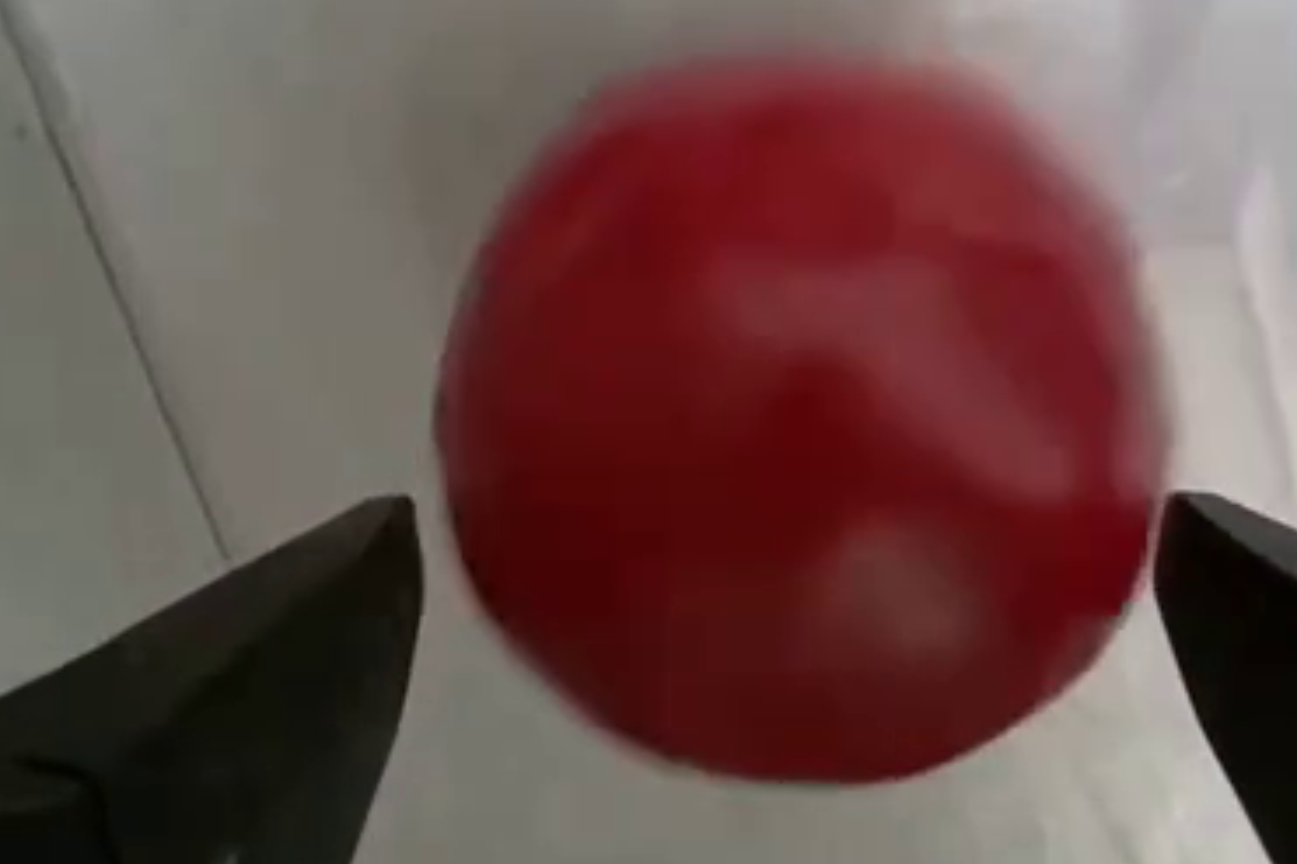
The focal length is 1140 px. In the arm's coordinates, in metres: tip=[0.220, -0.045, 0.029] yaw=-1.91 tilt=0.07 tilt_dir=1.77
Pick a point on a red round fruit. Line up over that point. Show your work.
Red round fruit: pixel (795, 414)
Spot straight below the gripper: (794, 551)
Error right in the image ≈ -0.001 m
Error up in the image ≈ 0.020 m
Image right, in the arm's axes = (cos(yaw), sin(yaw)) = (cos(-1.91), sin(-1.91)) = (-0.333, -0.943)
Image up, in the arm's axes = (-sin(yaw), cos(yaw)) = (0.943, -0.333)
Move = error right * image right + error up * image up = -0.001 * (-0.333, -0.943) + 0.020 * (0.943, -0.333) = (0.019, -0.006) m
Goal = tip + move = (0.220, -0.045) + (0.019, -0.006) = (0.239, -0.051) m
Distance to move = sqrt(0.019^2 + (-0.006)^2) = 0.01992 m
Lined up to begin with (within 0.02 m)? 0.01992 < 0.02, so yes
